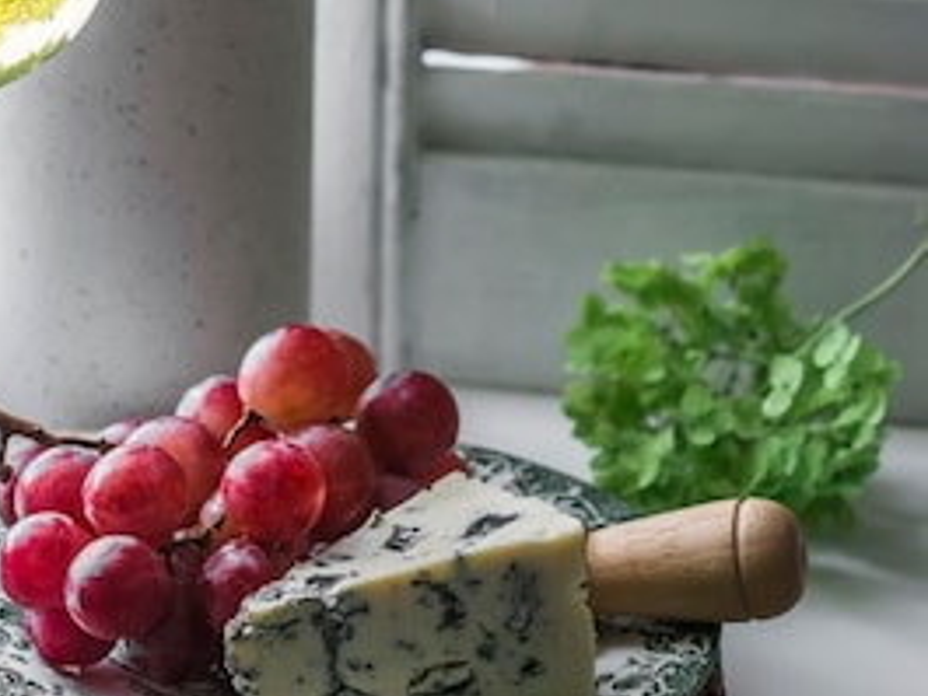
Which is closer: the surface at (404, 239), the bunch of red grapes at (211, 498)? The bunch of red grapes at (211, 498), I think.
In three-dimensional space, how far apart are the white ceramic vase at (159, 113) and the blue cheese wedge at (421, 627), in millimetres? The distance is about 176 millimeters.
What's the range from the camera to the white ceramic vase at (159, 113), in millimetres? Looks like 1130 millimeters.
What distance separates the surface at (68, 117) from the camera, in millimetres? Close to 1132 millimeters.
Could you work out the distance between the surface at (404, 239) and the bunch of red grapes at (211, 498), in millimetres? About 173 millimeters, straight-line.
Say the depth of the blue cheese wedge at (421, 627). [millimetres] 988 millimeters.
